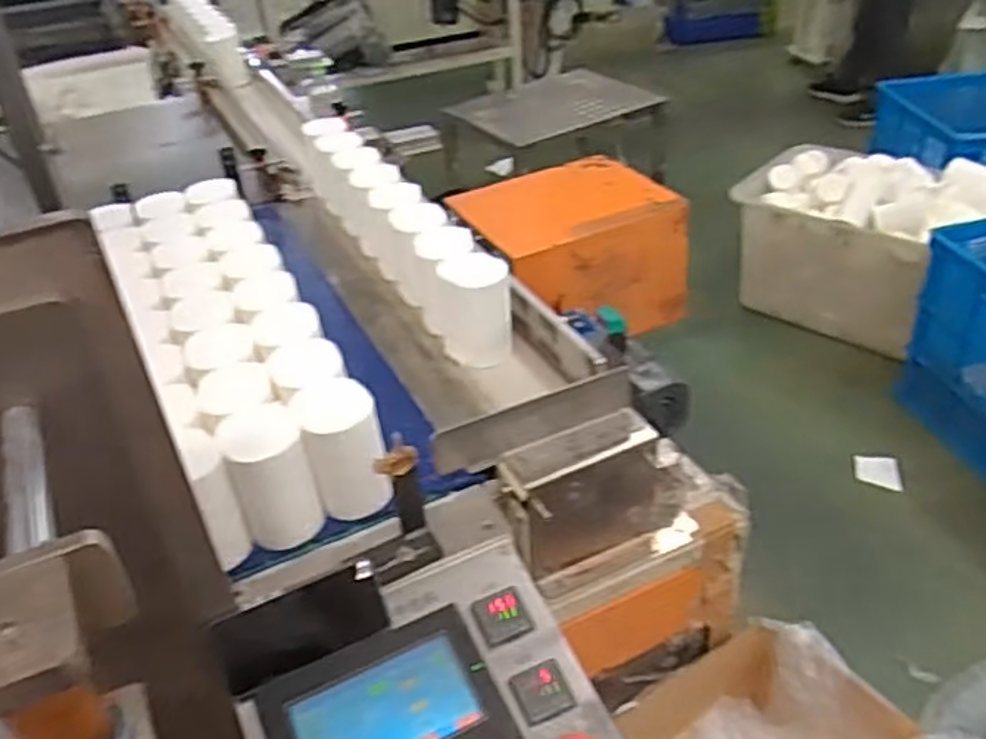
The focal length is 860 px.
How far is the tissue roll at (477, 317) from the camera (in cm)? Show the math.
Opposite edges: (475, 251), (477, 368)
Physical span ≈ 15.8 cm
Apparent span = √((477 − 475)² + (368 − 251)²) = 117 px
Distance = focal length × physical span ÷ apparent span = 860 × 15.8 ÷ 117 = 116.1 cm
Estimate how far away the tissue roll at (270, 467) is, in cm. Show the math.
Opposite edges: (249, 408), (296, 547)
Physical span ≈ 16.0 cm
Apparent span = √((296 − 249)² + (547 − 408)²) = 147 px
Distance = focal length × physical span ÷ apparent span = 860 × 16.0 ÷ 147 = 93.6 cm
